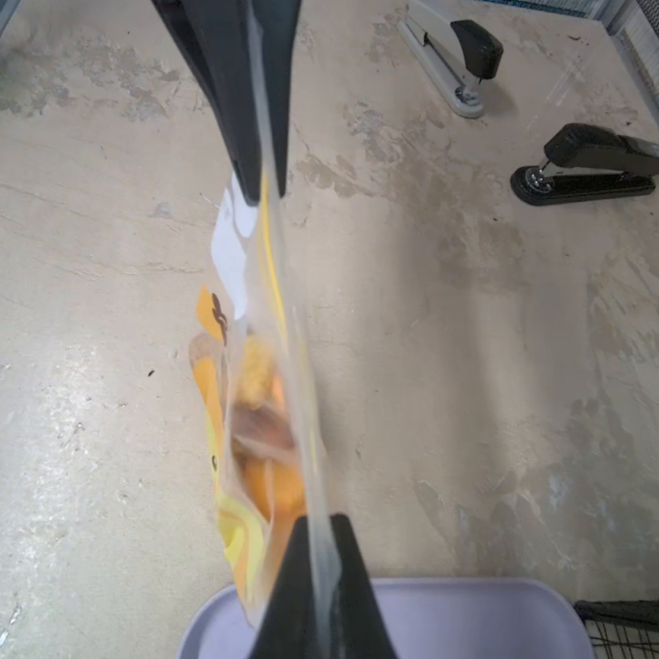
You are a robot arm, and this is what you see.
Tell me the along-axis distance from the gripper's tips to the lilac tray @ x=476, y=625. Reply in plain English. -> Along the gripper's pointing direction, the lilac tray @ x=476, y=625 lies ahead of the fingertips by 2.8 inches.
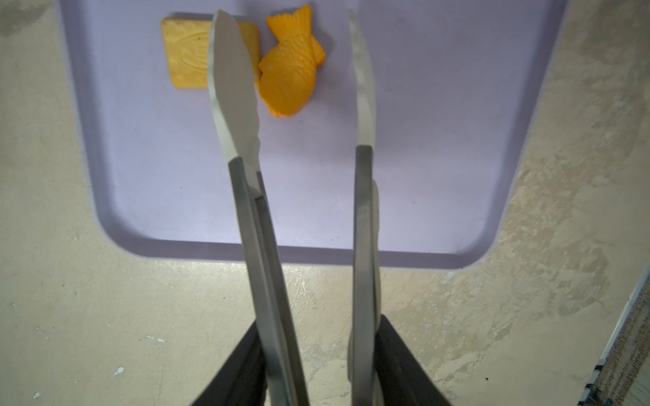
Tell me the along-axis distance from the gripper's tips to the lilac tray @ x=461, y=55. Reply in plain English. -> Along the gripper's pointing direction, the lilac tray @ x=461, y=55 lies ahead of the fingertips by 5.1 inches.
